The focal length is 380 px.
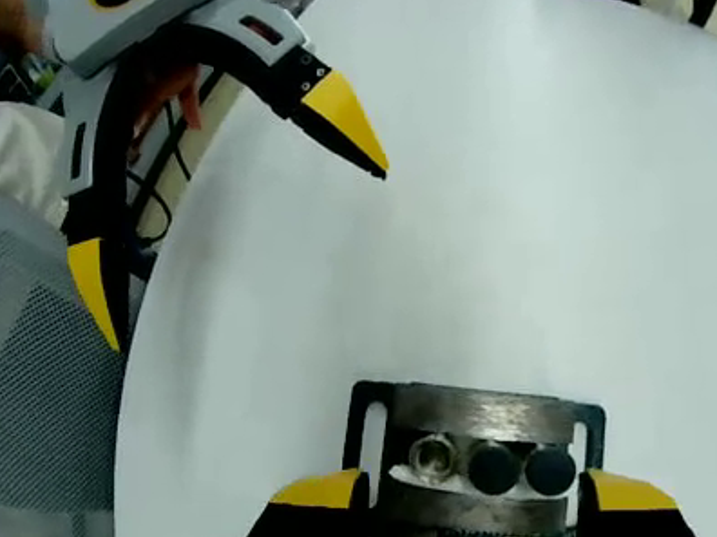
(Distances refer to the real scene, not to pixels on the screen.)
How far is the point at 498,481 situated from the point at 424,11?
436mm

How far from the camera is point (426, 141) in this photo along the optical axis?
0.267 m

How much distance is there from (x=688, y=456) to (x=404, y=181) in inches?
10.09

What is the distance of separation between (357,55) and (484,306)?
0.273m

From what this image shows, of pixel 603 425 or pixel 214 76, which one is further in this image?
pixel 214 76

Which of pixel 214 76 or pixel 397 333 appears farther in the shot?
pixel 214 76

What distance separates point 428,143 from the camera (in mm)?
266

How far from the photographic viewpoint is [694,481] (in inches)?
5.19

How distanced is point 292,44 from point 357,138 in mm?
55

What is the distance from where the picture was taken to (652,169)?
221 millimetres

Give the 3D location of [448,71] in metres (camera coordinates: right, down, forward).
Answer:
(0.068, -0.174, 0.299)

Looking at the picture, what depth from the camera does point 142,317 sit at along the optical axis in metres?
0.263

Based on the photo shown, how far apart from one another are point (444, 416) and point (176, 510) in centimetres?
19.7

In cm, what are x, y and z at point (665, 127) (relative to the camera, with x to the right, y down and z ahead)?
(25.1, -13.1, 23.5)

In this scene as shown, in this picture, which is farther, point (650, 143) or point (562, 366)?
point (650, 143)

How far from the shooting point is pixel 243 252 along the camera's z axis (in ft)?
0.858

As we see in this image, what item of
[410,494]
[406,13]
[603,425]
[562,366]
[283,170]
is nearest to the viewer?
[410,494]

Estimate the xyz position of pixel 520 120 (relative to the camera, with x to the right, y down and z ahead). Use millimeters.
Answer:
(118, -117, 261)

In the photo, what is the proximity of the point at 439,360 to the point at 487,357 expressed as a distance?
0.089ft

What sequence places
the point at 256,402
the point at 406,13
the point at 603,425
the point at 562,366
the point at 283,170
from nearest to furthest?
1. the point at 603,425
2. the point at 562,366
3. the point at 256,402
4. the point at 283,170
5. the point at 406,13

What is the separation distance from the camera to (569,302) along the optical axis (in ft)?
0.647

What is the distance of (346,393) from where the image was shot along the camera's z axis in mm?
206

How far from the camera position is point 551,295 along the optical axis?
202mm
